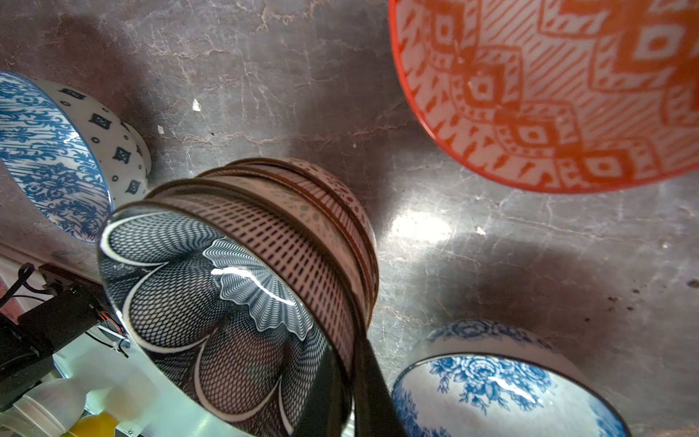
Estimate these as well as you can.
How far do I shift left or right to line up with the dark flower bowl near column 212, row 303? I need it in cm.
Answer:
It's 7.9cm left.
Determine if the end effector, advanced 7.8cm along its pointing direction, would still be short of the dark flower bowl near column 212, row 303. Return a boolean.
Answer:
False
